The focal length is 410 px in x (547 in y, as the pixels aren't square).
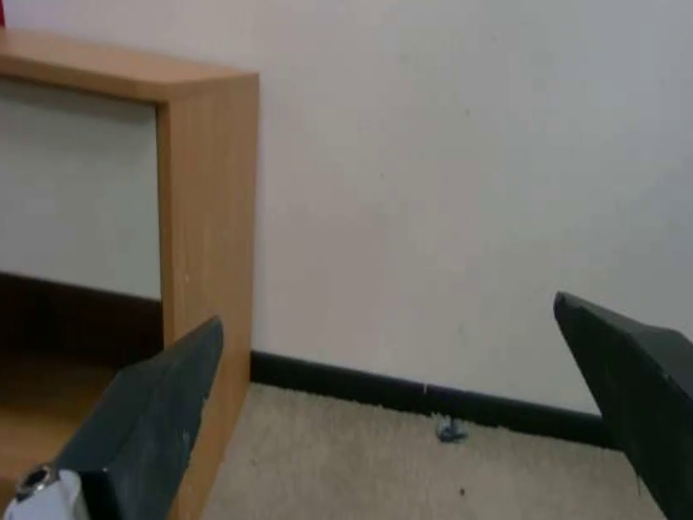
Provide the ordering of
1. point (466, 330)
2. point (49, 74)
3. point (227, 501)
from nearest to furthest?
point (49, 74)
point (227, 501)
point (466, 330)

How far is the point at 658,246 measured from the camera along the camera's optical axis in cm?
71.6

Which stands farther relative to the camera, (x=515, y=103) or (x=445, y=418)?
(x=445, y=418)

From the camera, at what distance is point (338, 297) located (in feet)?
2.573

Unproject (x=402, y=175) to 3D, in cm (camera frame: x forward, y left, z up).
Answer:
(71.0, -10.0, 11.0)

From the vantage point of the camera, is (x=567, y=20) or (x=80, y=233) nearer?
(x=80, y=233)

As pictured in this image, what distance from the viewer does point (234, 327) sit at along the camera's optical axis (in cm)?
67.2

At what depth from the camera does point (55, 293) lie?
0.785 m

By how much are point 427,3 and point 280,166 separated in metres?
0.311

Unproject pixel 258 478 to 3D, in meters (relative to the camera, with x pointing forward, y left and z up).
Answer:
(0.652, 0.142, -0.265)

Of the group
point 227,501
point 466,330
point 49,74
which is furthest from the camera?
point 466,330

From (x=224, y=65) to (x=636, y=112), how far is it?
68.3cm

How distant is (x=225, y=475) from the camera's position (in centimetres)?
64.6

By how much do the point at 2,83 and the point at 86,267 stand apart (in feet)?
0.467

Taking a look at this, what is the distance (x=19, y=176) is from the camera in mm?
404

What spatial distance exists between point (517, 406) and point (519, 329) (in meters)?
0.138

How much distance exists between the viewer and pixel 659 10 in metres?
0.612

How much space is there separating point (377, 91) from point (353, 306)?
30.0 centimetres

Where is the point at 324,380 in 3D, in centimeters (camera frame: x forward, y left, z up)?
(83.8, 4.4, -18.8)

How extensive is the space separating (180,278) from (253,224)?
0.285m

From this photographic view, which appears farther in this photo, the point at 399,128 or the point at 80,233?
the point at 399,128

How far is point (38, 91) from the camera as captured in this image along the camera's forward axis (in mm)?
376

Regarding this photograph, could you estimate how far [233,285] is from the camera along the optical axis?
25.12 inches
